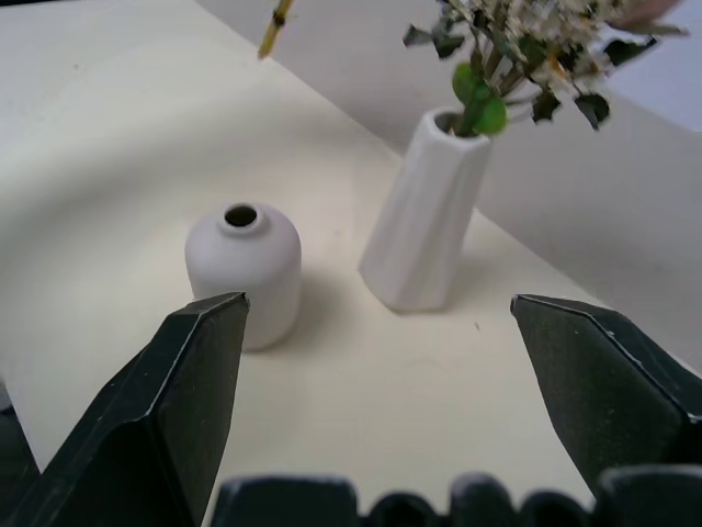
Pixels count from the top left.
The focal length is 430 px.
The range from the camera to the spot at (504, 262) is 16 inches.
A string stretched from the spot at (599, 463) to the spot at (286, 80) would measure 22 inches.
As the crow flies, the spot at (554, 259) to the spot at (615, 449) is 15 inches.
From where the picture was taken, the spot at (599, 463) is about 3 inches away.
